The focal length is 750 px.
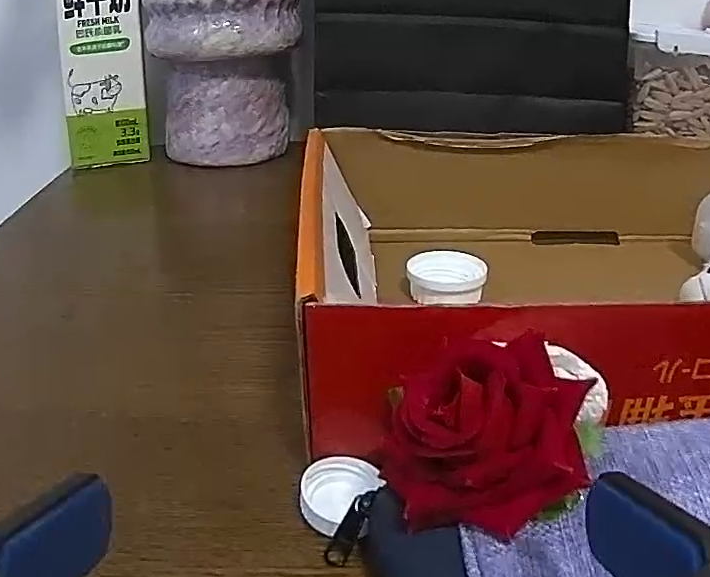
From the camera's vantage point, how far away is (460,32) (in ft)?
1.843

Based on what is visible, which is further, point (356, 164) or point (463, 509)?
point (356, 164)

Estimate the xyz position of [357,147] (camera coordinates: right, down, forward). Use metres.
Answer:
(0.001, -0.083, 0.433)

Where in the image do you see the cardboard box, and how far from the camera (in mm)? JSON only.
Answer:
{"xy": [657, 362], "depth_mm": 238}

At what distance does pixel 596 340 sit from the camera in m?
0.233

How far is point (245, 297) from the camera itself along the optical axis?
1.298ft

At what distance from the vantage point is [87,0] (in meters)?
0.568

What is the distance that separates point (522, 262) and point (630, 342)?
0.648 ft

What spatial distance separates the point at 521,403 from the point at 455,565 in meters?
0.046

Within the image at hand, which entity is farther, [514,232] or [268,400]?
[514,232]

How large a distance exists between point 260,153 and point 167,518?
0.425 m

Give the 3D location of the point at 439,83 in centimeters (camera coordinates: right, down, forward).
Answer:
(6.7, -16.4, 57.9)

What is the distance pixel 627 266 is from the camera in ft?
1.394

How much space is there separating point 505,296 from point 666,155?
0.507 feet

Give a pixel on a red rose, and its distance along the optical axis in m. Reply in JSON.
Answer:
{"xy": [487, 432], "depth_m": 0.186}

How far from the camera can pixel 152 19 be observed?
571 millimetres

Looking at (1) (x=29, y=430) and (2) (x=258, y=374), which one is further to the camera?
(2) (x=258, y=374)

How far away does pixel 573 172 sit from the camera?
443 mm

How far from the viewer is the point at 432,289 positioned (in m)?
0.372
